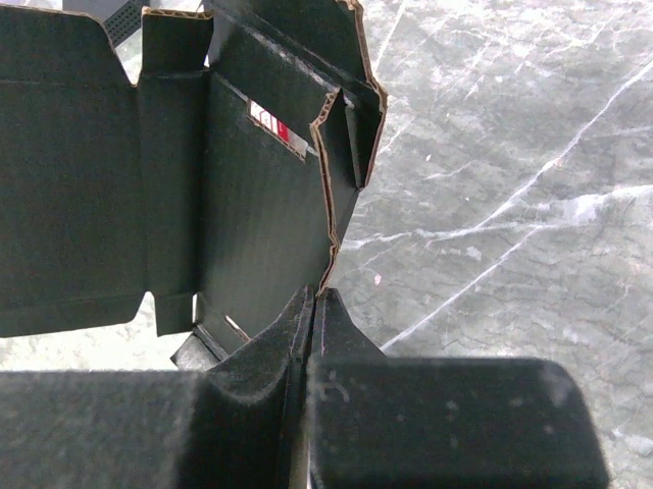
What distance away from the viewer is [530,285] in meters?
0.21

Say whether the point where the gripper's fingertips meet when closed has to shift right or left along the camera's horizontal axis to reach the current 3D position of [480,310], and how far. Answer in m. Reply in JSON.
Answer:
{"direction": "right", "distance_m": 0.079}

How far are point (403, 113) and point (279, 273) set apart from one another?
15.1 centimetres

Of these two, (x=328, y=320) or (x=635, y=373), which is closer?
(x=328, y=320)

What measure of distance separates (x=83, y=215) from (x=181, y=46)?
79mm

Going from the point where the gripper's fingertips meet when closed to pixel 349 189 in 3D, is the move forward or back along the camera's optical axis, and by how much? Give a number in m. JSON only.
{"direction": "back", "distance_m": 0.021}

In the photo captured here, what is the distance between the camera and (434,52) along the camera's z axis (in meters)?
0.27

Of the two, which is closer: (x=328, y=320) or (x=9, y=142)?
(x=328, y=320)

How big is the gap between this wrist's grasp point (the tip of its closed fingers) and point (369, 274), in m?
0.11

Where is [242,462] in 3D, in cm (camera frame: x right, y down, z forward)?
(-0.9, 2.3, 4.8)

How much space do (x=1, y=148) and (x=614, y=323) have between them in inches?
9.86

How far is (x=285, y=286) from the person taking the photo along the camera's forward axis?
0.544ft

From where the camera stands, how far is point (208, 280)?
0.672ft

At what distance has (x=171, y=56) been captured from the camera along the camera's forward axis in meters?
0.15

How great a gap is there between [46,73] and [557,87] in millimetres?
229

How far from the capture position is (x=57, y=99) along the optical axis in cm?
14.7

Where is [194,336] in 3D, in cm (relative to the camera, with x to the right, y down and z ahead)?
(-6.8, 4.8, 23.0)

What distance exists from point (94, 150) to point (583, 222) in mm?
212

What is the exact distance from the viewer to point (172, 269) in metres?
0.20

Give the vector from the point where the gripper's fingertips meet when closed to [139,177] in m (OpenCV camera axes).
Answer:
(-0.070, -0.044, 0.023)

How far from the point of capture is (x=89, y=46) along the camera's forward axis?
0.14 m

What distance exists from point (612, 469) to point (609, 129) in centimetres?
15.3

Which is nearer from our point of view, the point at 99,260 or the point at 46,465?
the point at 46,465

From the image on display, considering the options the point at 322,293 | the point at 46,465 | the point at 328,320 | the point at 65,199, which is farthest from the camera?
the point at 65,199

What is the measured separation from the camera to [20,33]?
133mm

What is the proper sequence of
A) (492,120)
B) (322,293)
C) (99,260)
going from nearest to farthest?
1. (322,293)
2. (99,260)
3. (492,120)

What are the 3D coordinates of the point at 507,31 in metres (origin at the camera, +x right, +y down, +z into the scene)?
(0.104, -0.122, 0.248)
